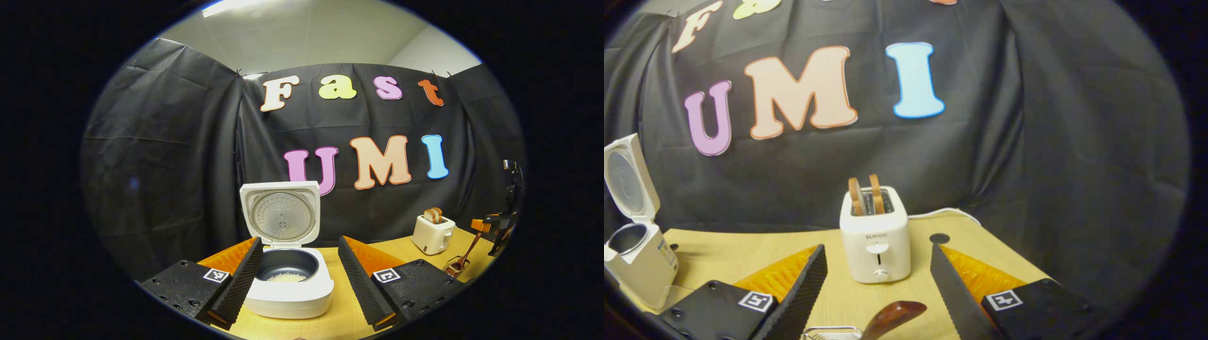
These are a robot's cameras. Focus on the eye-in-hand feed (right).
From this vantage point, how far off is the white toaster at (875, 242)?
33.7 centimetres
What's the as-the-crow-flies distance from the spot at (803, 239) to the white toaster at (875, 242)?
33.8 centimetres
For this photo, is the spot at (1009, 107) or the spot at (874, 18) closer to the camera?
The spot at (874, 18)
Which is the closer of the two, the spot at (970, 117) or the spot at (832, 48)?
The spot at (832, 48)
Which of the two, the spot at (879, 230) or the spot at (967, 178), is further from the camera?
The spot at (967, 178)
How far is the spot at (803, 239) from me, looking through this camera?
53.9 centimetres
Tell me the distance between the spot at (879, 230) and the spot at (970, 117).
60.1 centimetres
